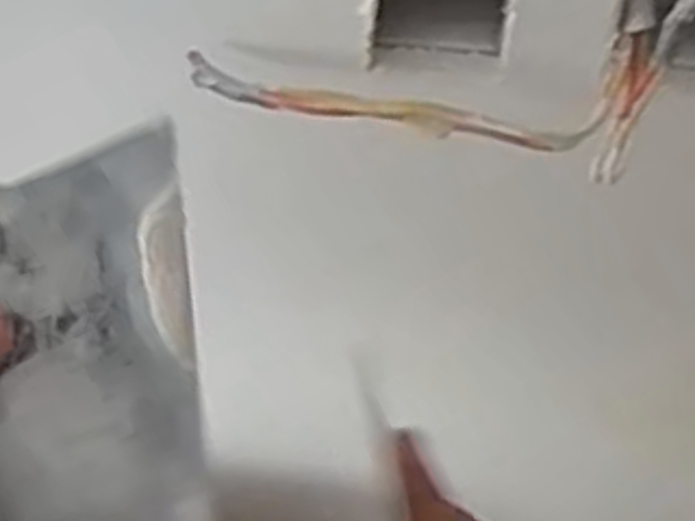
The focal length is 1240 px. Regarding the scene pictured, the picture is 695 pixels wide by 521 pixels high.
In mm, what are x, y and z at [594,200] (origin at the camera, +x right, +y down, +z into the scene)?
(122, -29, 618)

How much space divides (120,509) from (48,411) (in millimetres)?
33

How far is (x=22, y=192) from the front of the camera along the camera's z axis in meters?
0.341

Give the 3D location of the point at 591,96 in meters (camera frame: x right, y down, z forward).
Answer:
(0.103, -0.069, 0.529)

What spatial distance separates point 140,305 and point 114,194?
32 millimetres

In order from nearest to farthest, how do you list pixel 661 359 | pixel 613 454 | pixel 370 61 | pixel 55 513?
1. pixel 55 513
2. pixel 370 61
3. pixel 661 359
4. pixel 613 454

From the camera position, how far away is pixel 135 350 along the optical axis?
0.322m

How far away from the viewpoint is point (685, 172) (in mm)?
584

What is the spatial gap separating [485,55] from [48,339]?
274 millimetres

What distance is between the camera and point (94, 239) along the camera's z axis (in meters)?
0.331

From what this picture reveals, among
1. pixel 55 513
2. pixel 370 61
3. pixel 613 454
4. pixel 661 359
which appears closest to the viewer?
pixel 55 513

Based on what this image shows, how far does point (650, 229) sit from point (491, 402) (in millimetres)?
189

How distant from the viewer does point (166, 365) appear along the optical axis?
0.318 m

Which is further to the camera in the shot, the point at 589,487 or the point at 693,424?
the point at 589,487

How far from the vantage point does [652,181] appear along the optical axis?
59.3 centimetres

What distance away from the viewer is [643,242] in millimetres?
636

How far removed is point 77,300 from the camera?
0.329 meters

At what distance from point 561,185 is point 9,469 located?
361mm

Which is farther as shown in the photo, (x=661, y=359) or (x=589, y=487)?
(x=589, y=487)

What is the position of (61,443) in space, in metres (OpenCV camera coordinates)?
(-0.075, 0.048, 0.322)

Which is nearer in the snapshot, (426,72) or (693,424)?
(426,72)

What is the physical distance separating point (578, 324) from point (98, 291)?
0.424 metres

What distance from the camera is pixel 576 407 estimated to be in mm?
768
